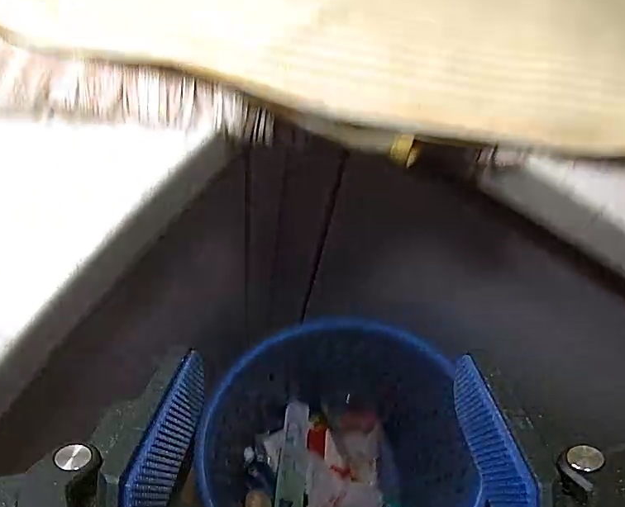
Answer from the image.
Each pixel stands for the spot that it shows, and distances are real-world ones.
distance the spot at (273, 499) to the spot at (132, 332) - 317 mm
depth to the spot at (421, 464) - 532 mm
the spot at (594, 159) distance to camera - 242 mm
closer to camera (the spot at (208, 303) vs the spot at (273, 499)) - The spot at (208, 303)
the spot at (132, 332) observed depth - 299 mm
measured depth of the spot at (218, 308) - 440 mm
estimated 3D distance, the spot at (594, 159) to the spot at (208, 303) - 303 mm
